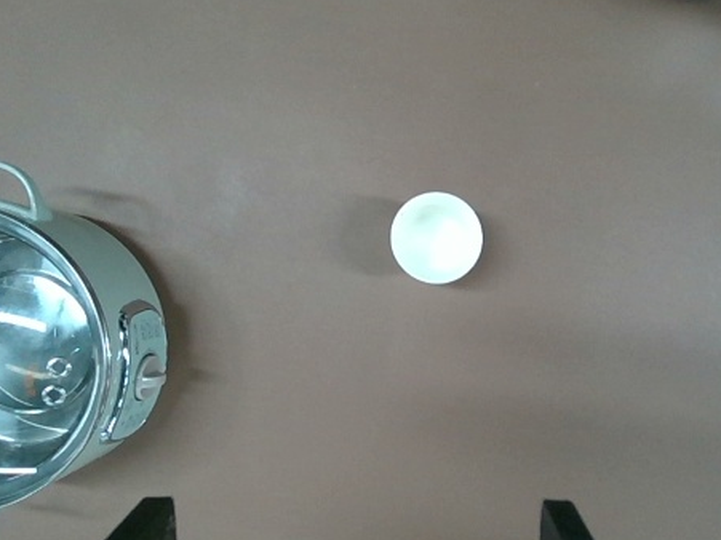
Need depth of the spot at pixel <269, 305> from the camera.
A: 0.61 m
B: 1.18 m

A

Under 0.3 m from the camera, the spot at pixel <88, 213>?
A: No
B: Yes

A

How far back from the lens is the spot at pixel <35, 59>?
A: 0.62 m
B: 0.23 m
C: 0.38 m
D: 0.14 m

A

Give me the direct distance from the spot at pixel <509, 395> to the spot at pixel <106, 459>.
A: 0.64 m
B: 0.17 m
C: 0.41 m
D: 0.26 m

C

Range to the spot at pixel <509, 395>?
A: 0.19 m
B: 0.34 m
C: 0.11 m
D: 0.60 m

D

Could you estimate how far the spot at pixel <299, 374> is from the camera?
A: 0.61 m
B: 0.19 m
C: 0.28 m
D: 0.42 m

A

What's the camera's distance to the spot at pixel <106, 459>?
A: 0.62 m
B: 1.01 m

A

